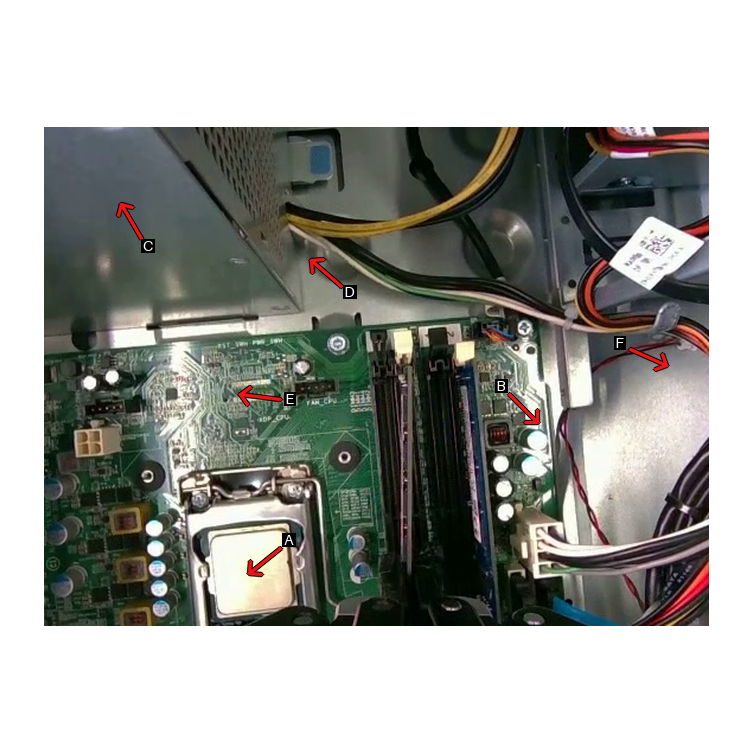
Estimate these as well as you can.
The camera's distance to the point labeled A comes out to 17 cm.
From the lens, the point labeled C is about 8 cm away.
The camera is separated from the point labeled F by 20 cm.
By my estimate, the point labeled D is 19 cm from the camera.
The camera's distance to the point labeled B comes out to 18 cm.
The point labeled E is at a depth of 18 cm.
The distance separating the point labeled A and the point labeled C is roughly 14 cm.
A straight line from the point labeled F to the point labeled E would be 18 cm long.
